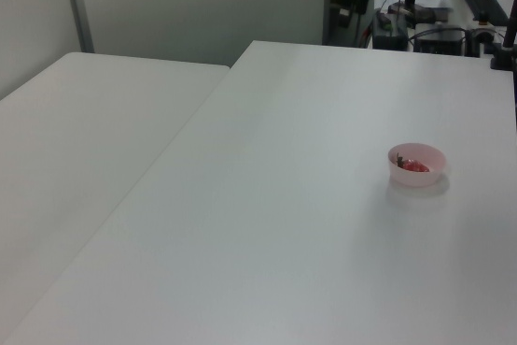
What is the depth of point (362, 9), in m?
1.129
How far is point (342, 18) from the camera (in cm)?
105.6
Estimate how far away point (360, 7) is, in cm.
112.8
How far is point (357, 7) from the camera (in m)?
1.131
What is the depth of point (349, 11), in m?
1.044
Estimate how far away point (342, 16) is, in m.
1.054
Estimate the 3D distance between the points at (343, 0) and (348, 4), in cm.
1.3
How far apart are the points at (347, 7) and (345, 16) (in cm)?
2.6
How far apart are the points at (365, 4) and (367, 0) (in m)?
0.008
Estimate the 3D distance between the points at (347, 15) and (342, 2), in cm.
3.2
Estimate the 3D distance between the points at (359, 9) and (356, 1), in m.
0.103
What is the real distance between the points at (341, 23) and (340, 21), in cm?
0.4
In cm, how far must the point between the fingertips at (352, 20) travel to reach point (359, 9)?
4.4
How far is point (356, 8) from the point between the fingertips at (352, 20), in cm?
4.5
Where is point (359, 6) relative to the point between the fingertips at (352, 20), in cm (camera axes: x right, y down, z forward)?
2.0, -3.5, 2.3
